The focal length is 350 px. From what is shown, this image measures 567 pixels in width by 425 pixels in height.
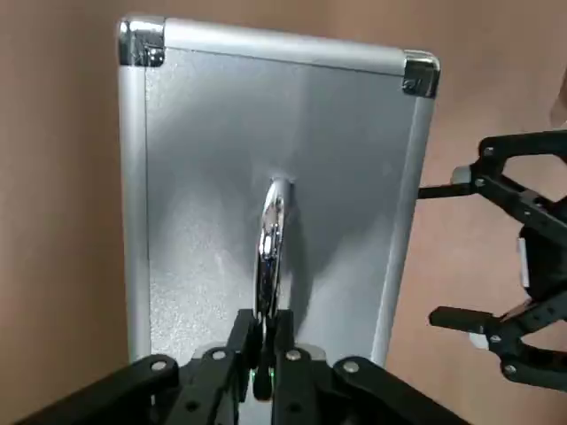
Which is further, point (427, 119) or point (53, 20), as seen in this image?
point (53, 20)

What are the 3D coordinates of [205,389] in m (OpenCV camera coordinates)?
(-0.020, 0.043, 0.085)

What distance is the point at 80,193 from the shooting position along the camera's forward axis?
1.012 ft

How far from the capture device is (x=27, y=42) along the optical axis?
0.27 meters

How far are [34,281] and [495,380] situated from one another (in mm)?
536

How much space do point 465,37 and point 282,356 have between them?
34.0 centimetres

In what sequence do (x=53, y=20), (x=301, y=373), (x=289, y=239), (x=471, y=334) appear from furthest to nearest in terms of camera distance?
(x=53, y=20) → (x=471, y=334) → (x=289, y=239) → (x=301, y=373)

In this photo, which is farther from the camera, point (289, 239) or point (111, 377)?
point (289, 239)

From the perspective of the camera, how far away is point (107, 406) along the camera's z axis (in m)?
0.09

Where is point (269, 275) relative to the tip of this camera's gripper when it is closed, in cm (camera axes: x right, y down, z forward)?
(0.2, -2.8, -2.2)

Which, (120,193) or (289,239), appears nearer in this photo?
(289,239)

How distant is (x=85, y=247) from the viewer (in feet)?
1.05

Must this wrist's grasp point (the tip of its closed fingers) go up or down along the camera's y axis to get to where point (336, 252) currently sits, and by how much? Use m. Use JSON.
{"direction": "up", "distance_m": 0.033}

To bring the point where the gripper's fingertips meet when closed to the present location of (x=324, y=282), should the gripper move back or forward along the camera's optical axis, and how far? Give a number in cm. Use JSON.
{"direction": "forward", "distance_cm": 1.9}

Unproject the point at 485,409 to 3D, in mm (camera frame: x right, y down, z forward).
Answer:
(260, 249, 441)

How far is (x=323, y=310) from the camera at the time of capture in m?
0.18

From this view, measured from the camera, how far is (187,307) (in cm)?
17.8

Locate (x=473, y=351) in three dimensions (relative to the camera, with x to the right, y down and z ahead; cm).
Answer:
(22.9, 16.3, 41.3)

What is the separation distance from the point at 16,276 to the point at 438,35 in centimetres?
45.2

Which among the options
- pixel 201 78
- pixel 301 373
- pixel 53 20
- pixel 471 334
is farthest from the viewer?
pixel 53 20

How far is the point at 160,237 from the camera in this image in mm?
167

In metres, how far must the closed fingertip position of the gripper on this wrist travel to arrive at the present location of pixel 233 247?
0.04

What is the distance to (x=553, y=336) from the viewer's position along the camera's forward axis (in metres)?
0.42

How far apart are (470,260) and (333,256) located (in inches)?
10.95

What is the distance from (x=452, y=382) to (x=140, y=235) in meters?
0.42

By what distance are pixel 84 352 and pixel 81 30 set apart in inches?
11.90

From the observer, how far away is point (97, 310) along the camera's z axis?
0.34m
